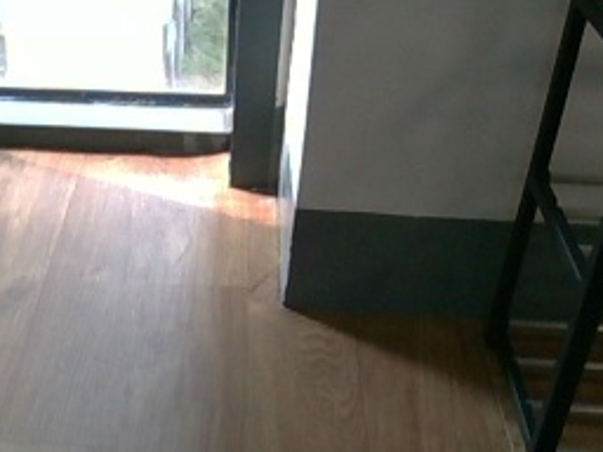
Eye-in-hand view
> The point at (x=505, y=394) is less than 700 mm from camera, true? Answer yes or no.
no
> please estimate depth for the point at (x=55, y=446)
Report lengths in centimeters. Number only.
78.8
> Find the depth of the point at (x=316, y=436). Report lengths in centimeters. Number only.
82.4
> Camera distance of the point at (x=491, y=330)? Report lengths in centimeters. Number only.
95.3
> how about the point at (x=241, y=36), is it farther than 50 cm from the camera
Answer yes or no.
yes
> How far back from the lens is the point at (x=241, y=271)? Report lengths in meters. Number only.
1.047
